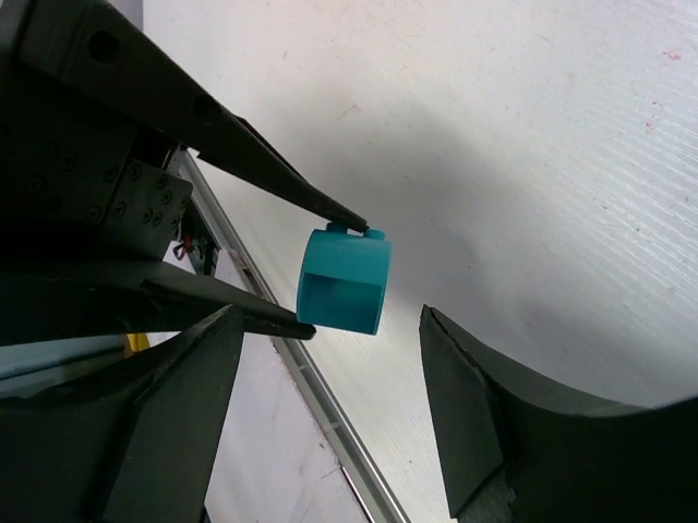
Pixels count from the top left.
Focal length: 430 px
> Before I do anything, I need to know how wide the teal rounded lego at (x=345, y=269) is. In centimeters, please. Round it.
3 centimeters
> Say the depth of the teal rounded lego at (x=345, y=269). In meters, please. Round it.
0.16 meters
